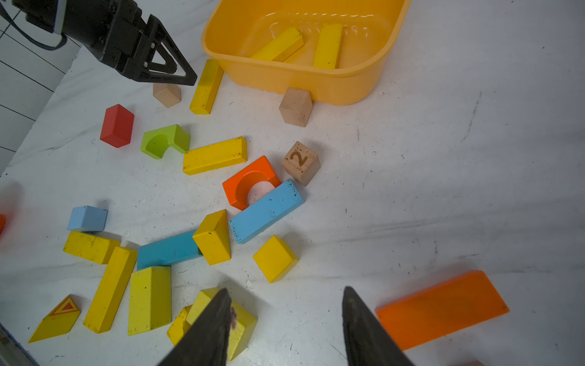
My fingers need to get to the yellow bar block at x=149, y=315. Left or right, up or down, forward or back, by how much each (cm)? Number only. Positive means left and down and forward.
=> (+14.3, +12.5, +7.0)
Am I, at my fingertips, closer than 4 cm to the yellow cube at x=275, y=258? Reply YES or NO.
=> NO.
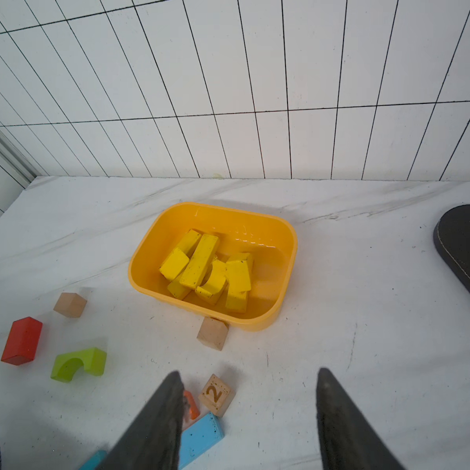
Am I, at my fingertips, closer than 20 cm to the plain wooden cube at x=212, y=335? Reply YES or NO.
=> NO.
